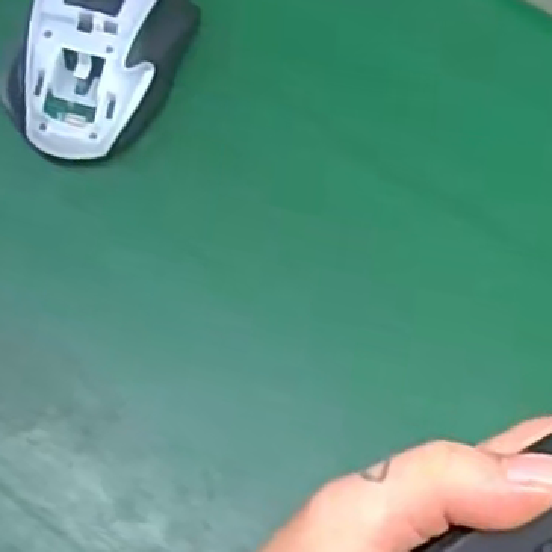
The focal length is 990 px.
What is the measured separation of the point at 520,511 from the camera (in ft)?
0.814

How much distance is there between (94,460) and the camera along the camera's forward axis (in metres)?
0.388

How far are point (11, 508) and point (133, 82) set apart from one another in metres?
0.187

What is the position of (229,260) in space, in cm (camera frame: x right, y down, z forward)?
(-2.0, -0.6, 41.9)

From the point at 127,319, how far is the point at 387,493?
0.183 metres

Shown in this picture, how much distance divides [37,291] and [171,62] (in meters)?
0.123

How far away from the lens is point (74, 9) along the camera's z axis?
0.428 metres

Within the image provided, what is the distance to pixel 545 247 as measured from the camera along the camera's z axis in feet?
1.419

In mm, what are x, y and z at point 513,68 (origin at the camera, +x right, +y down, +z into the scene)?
(108, -96, 470)

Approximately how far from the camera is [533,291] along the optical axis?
0.424 meters

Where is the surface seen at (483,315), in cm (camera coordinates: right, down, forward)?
(8.3, 1.6, 41.9)

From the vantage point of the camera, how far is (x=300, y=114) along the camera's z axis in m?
0.455

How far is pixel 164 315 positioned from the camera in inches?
16.17

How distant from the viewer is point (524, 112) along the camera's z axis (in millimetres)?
459

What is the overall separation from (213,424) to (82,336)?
0.065 metres

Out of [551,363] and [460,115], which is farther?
[460,115]

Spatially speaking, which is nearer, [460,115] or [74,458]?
[74,458]

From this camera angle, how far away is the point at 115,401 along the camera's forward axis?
1.299 feet

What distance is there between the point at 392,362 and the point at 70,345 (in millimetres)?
131

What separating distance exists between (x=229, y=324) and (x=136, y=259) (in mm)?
51
